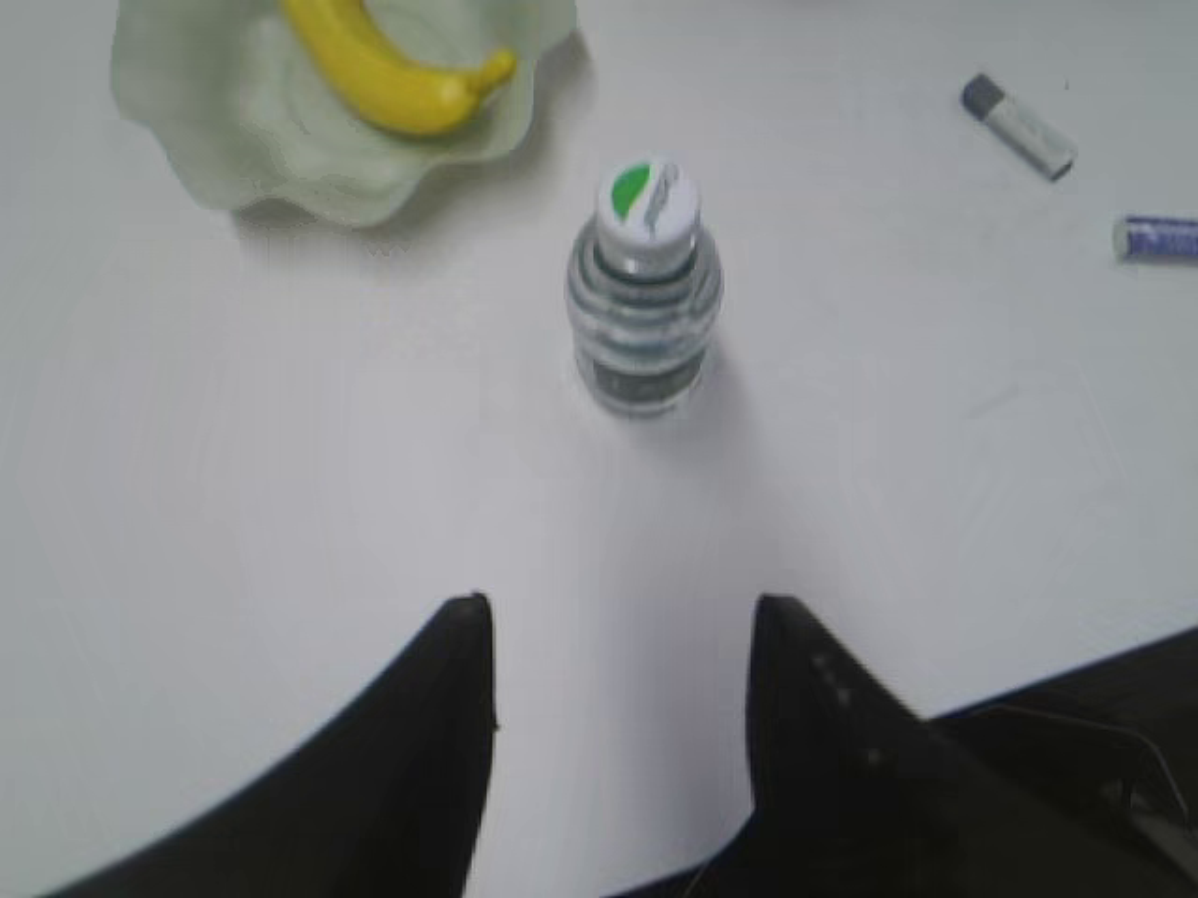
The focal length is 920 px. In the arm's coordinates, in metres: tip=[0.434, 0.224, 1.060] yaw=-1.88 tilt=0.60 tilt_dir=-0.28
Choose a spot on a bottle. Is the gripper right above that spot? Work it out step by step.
Bottle: pixel (646, 275)
Where the gripper would land: (619, 638)
Offset right in the picture ≈ 0.008 m
Offset up in the picture ≈ 0.114 m
Picture right, in the arm's axes = (cos(yaw), sin(yaw)) = (cos(-1.88), sin(-1.88)) = (-0.304, -0.953)
Picture up, in the arm's axes = (-sin(yaw), cos(yaw)) = (0.953, -0.304)
Move = offset right · picture right + offset up · picture up = 0.008 · (-0.304, -0.953) + 0.114 · (0.953, -0.304) = (0.106, -0.042) m
Target = tip + move = (0.434, 0.224) + (0.106, -0.042) = (0.540, 0.182) m
Length of the move = √(0.106² + (-0.042)²) = 0.114 m
Lined up (within 0.02 m)? 0.114 ≥ 0.02, so no
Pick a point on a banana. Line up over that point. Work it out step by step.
Banana: pixel (401, 94)
Where the gripper would land: (619, 638)
Offset right in the picture ≈ -0.105 m
Offset up in the picture ≈ 0.249 m
Picture right, in the arm's axes = (cos(yaw), sin(yaw)) = (cos(-1.88), sin(-1.88)) = (-0.304, -0.953)
Picture up, in the arm's axes = (-sin(yaw), cos(yaw)) = (0.953, -0.304)
Move = offset right · picture right + offset up · picture up = -0.105 · (-0.304, -0.953) + 0.249 · (0.953, -0.304) = (0.269, 0.024) m
Target = tip + move = (0.434, 0.224) + (0.269, 0.024) = (0.703, 0.248) m
Length of the move = √(0.269² + 0.024²) = 0.270 m
Lined up before moving (within 0.02 m)? 0.270 ≥ 0.02, so no
